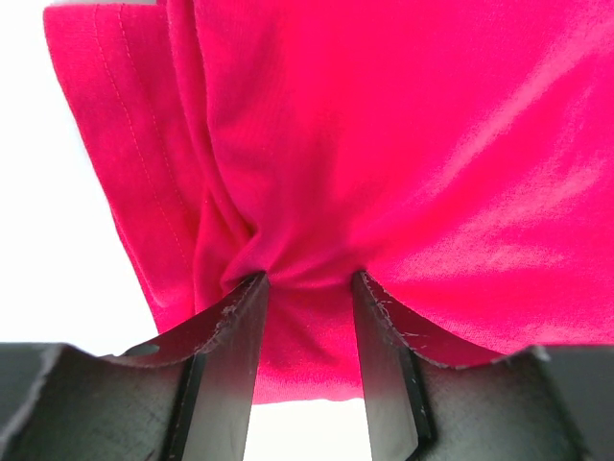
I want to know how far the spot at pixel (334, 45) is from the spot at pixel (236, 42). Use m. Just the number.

0.028

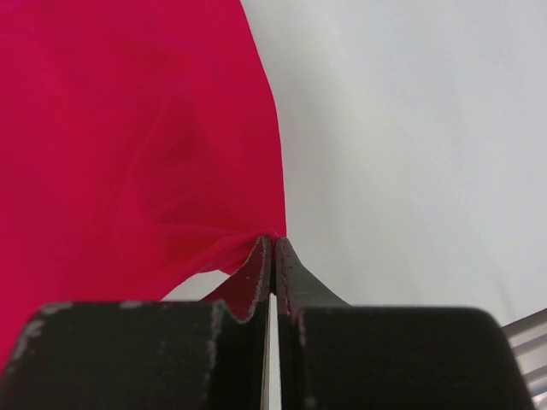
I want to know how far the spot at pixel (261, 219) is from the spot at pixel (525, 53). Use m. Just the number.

0.264

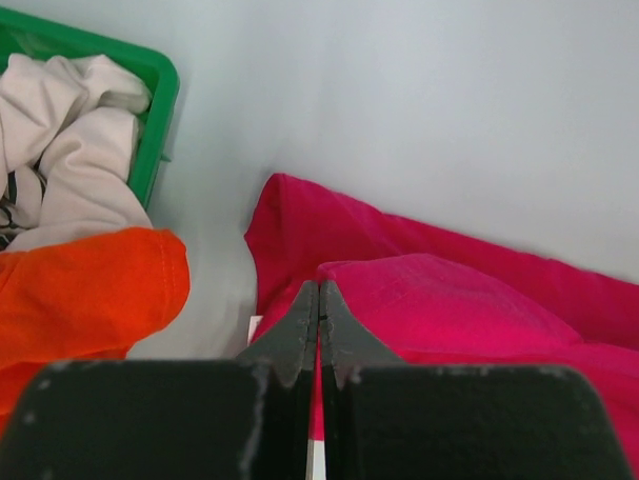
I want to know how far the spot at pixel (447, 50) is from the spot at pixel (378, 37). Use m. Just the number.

0.064

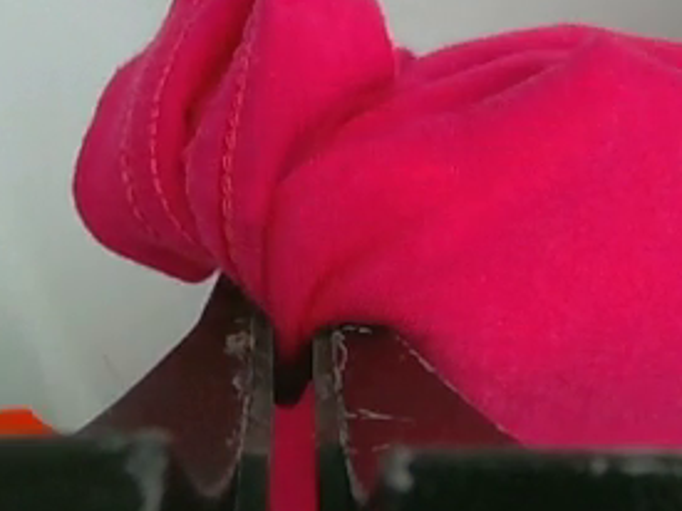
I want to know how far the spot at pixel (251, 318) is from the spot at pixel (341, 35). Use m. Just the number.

0.043

